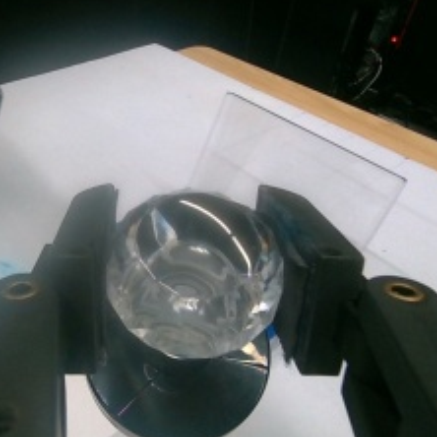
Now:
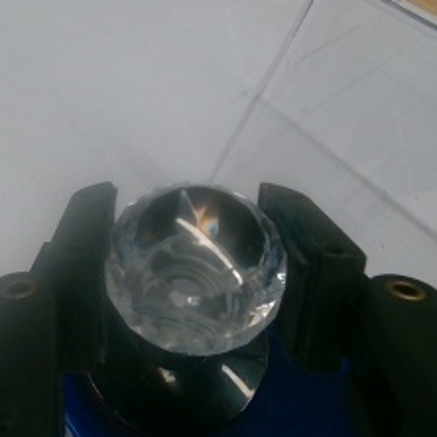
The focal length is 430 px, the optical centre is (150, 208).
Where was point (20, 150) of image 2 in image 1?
[99, 178]
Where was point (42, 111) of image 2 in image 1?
[108, 163]
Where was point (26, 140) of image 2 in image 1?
[101, 174]
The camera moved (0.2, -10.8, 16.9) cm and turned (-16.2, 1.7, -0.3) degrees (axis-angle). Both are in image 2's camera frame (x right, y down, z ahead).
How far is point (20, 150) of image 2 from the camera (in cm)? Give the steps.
In image 1: (99, 178)
Lens distortion: small
Corrected for the turn = (99, 178) rotated by (16.2, -1.7, 0.3) degrees = (83, 49)
Shift in y = 49 - 150 = -101 px
Pixels from centre = 49 - 208 = -159 px
Depth = (focal length * move down - pixels from centre * move ahead) / shift = (430 * (-10.8) - (-159) * 16.9) / (-101) = (-4644 - (-2687.1)) / (-101) = -1956.9 / (-101) = 19.4 cm
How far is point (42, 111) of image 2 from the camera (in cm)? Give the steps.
In image 1: (108, 163)
Lens distortion: small
Corrected for the turn = (108, 163) rotated by (16.2, -1.7, 0.3) degrees = (92, 32)
Shift in y = 32 - 111 = -79 px
Pixels from centre = 32 - 208 = -176 px
Depth = (focal length * move down - pixels from centre * move ahead) / shift = (430 * (-10.8) - (-176) * 16.9) / (-79) = (-4644 - (-2974.4)) / (-79) = -1669.6 / (-79) = 21.1 cm
